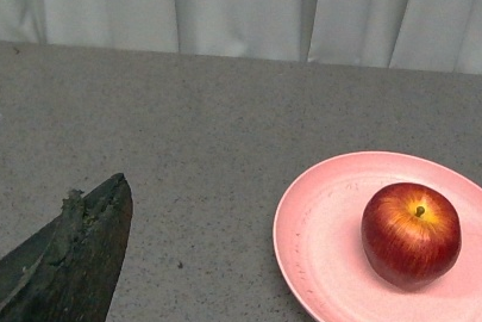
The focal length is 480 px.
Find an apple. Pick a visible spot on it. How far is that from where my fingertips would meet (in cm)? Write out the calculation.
Where the fingertips would meet: at (329, 191), depth ≈ 10.2 cm
Apple: at (413, 234), depth ≈ 36.4 cm
Forward = object depth − fingertip depth = 36.4 − 10.2 = 26.2 cm
Right of the fingertips ≈ 9.1 cm
Down from the fingertips ≈ 8.1 cm
Distance = √(forward² + right² + down²) = √(26.2² + 9.1² + 8.1²) = 28.9 cm
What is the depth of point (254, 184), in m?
0.502
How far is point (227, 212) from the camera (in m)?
0.465
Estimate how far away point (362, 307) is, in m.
0.381
